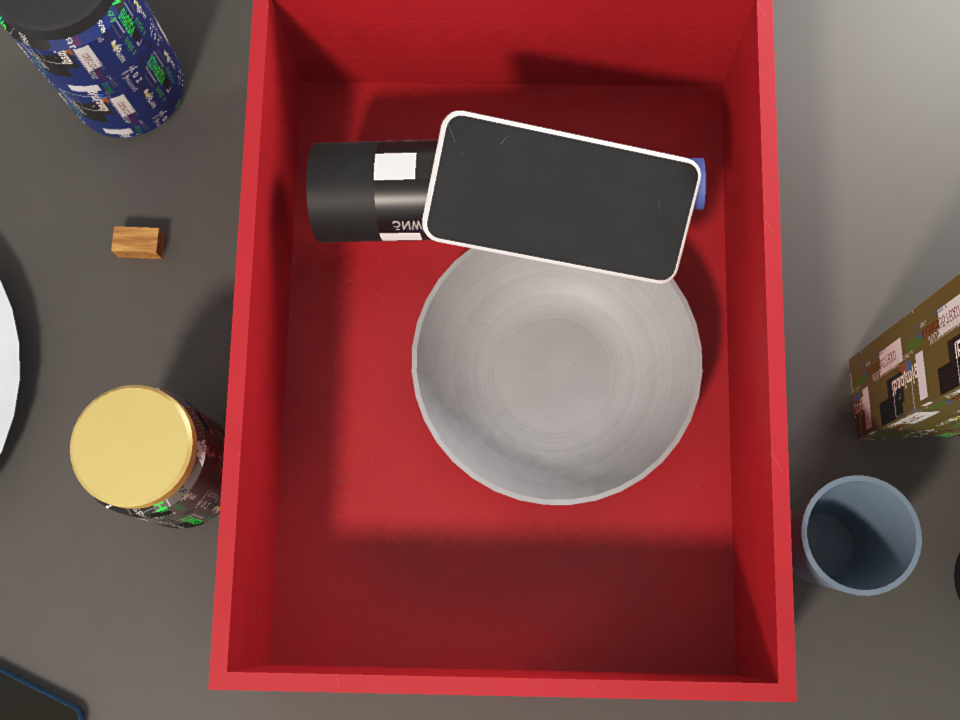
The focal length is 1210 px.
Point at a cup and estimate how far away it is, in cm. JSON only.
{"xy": [856, 537], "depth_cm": 73.9}
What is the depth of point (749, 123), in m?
0.715
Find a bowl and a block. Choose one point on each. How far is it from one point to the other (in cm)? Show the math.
Bowl: pixel (554, 375), depth ≈ 76.9 cm
Block: pixel (138, 242), depth ≈ 78.6 cm
Gap across the image ≈ 28.2 cm
Depth gap = 78.6 - 76.9 = 1.7 cm
Total distance = sqrt(gap across the image^2 + depth gap^2) = sqrt(28.2^2 + 1.7^2) = 28.3 cm
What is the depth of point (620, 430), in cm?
75.5
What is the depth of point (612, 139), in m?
0.807
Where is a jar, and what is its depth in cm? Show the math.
Position in the image: (150, 456)
Edges: (141, 519), (152, 386)
Apparent span = sqrt((152 - 141)^2 + (519 - 386)^2) = 133 px
Actual span ≈ 7.3 cm
Distance from the camera = focal length * actual span / apparent span = 1210 * 7.3 / 133 = 66.4 cm
